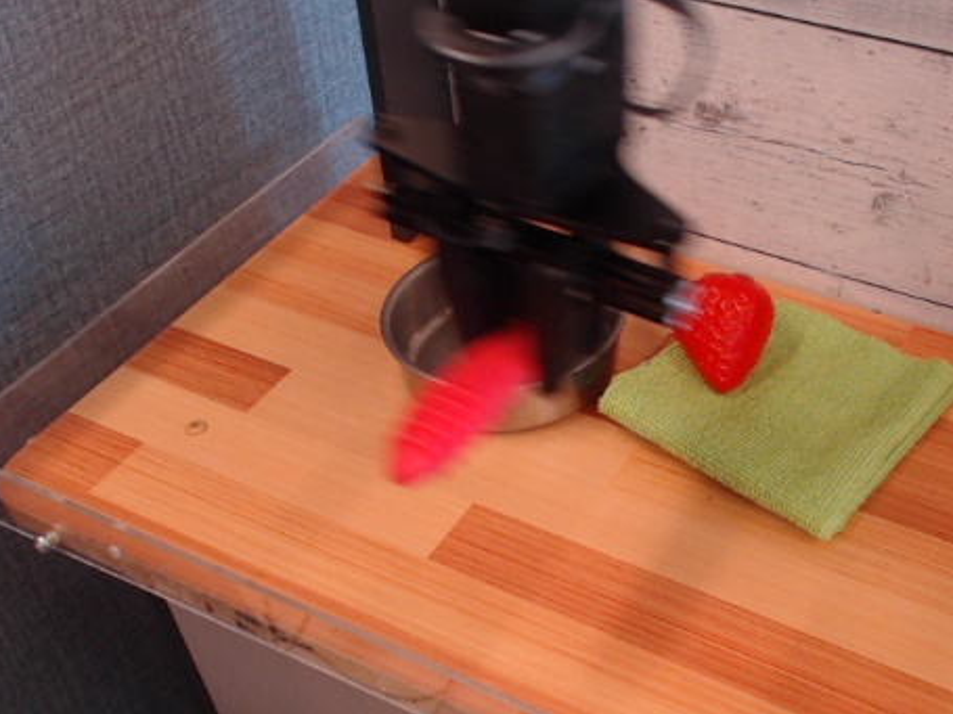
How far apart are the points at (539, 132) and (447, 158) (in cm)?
4.6
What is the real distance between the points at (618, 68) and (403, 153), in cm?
6.5
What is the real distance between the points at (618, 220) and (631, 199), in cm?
1.0
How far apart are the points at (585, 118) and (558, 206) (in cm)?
2.4
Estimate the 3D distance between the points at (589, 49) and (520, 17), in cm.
2.2
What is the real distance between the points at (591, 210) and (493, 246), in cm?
3.9
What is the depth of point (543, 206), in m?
0.333
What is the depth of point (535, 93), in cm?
30.8
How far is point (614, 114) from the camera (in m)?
0.346
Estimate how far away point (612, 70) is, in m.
0.335
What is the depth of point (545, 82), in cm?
30.3
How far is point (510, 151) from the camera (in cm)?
32.4
